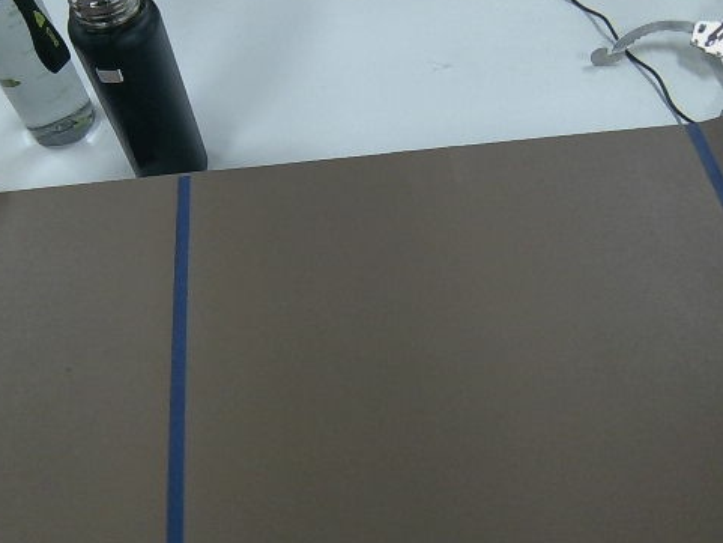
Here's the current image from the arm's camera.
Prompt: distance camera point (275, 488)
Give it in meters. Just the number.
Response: 0.398

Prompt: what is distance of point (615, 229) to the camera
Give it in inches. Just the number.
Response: 19.0

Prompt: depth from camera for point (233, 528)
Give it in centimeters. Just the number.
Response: 38.8

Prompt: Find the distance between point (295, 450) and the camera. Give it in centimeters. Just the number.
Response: 41.0

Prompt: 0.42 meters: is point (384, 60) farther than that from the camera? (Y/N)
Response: Y

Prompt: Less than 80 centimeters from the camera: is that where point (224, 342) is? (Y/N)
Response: Y

